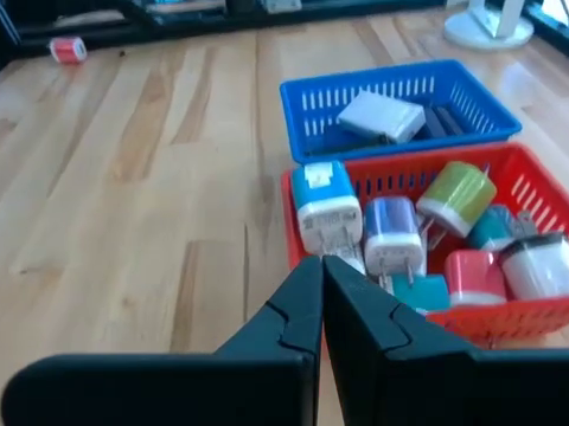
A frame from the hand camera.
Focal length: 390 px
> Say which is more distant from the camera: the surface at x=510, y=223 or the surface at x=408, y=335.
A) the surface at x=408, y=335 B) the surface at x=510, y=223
B)
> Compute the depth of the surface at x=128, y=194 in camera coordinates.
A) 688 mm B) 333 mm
B)
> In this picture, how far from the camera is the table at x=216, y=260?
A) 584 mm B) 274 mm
B)
